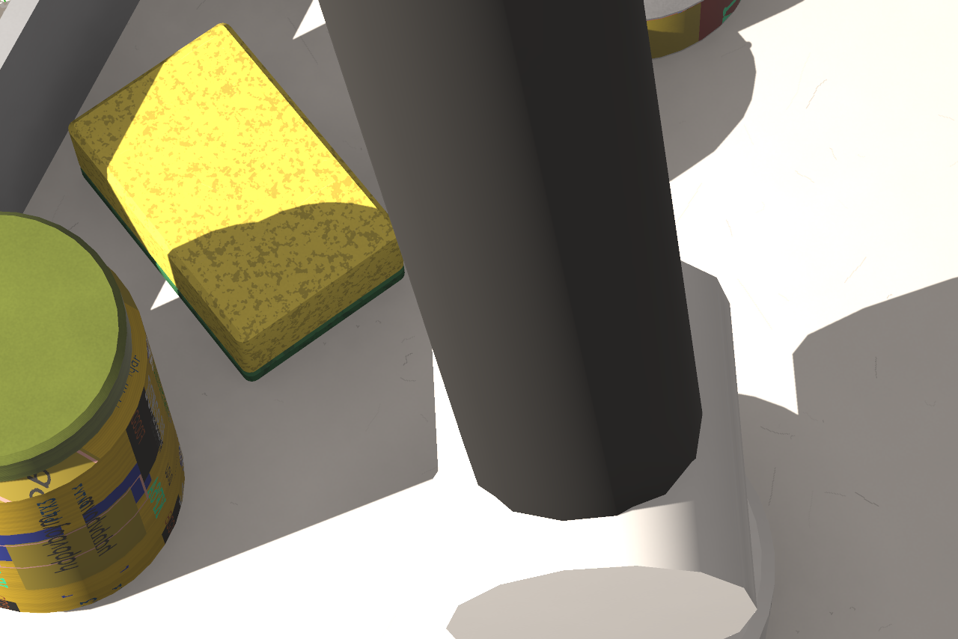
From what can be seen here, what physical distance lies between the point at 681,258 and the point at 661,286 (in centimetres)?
28.2

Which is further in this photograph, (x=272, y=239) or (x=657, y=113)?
(x=272, y=239)

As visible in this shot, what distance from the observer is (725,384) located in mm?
856

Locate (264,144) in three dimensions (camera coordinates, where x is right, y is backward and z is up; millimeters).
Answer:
(-65, -996, 53)

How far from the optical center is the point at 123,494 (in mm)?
917

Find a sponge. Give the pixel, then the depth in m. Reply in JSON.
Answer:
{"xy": [238, 200], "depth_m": 0.988}

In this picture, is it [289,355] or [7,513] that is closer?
[7,513]

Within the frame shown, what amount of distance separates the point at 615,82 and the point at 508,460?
176 millimetres

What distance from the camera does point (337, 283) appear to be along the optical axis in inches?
38.66

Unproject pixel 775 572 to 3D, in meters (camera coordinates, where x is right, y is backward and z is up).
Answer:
(0.087, -0.970, -0.074)

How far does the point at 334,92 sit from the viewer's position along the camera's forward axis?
1040 mm

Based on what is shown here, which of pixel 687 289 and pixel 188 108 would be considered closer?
pixel 687 289

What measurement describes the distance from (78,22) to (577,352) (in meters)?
0.333

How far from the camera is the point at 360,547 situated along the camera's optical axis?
97.7 cm

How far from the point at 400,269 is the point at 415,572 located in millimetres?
112

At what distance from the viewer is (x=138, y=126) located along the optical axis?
3.280ft

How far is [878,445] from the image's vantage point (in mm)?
986

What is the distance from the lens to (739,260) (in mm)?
1012
